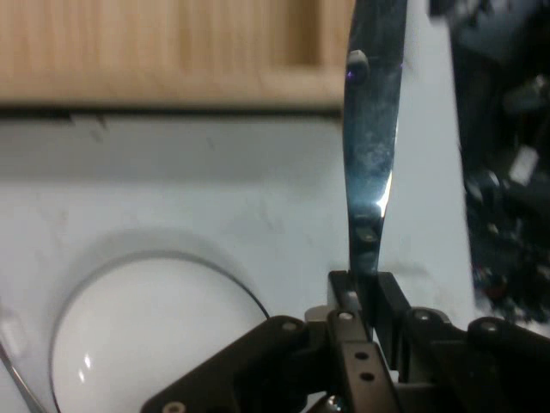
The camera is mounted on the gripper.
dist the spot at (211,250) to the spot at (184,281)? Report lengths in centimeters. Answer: 3.3 cm
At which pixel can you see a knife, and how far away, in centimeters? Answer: (374,129), 16.4 cm
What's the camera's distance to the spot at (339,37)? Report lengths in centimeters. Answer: 33.4 cm
